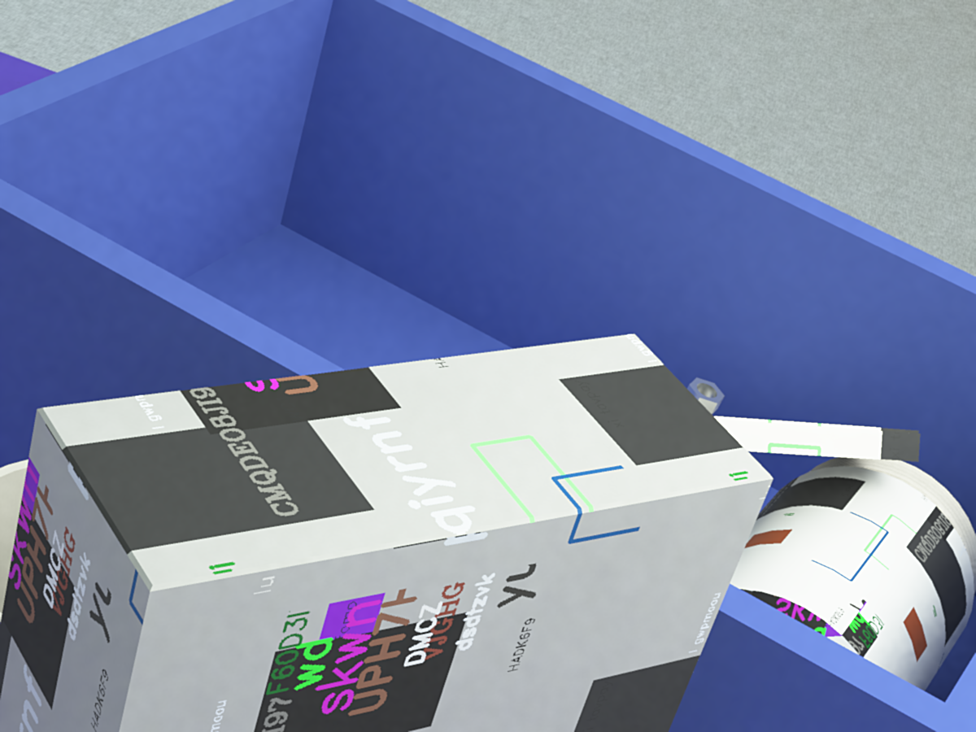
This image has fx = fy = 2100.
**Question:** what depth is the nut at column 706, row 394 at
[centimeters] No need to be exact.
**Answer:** 80 cm.

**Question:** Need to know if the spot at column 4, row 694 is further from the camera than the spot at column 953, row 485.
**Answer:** no

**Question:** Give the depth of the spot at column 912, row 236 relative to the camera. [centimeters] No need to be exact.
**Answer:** The spot at column 912, row 236 sits about 328 cm away.

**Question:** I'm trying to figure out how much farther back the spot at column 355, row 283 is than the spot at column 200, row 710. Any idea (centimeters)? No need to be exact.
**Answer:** Around 47 cm, I think.

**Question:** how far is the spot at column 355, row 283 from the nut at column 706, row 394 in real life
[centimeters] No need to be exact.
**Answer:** About 17 cm apart.

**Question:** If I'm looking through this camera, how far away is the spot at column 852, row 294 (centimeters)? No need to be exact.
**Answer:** Maybe 80 cm.

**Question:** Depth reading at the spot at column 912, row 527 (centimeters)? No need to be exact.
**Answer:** Roughly 70 cm.

